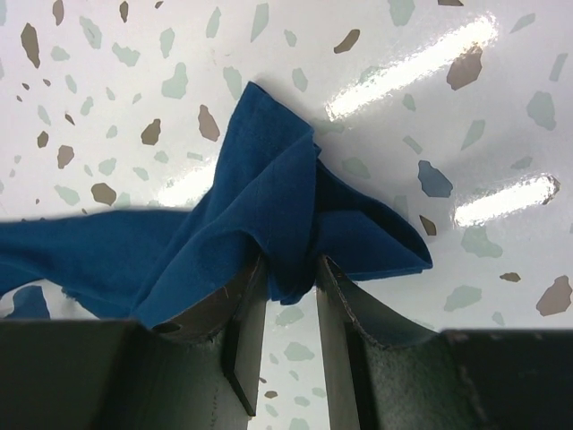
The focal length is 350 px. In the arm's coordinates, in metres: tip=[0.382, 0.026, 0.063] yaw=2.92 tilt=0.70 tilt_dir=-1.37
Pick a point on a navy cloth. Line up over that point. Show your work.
Navy cloth: at (144, 264)
Where the gripper would land: (290, 262)
Offset right in the image ≈ -0.116 m
Offset up in the image ≈ -0.031 m
Image right, in the arm's axes = (cos(yaw), sin(yaw)) = (cos(2.92), sin(2.92)) = (-0.976, 0.220)
Image up, in the arm's axes = (-sin(yaw), cos(yaw)) = (-0.220, -0.976)
Move = offset right * image right + offset up * image up = -0.116 * (-0.976, 0.220) + (-0.031) * (-0.220, -0.976) = (0.120, 0.005) m
Target = tip + move = (0.382, 0.026) + (0.120, 0.005) = (0.502, 0.031) m
Distance to move = sqrt(0.120^2 + 0.005^2) = 0.120 m
Lined up to begin with (within 0.02 m)? 0.120 >= 0.02, so no
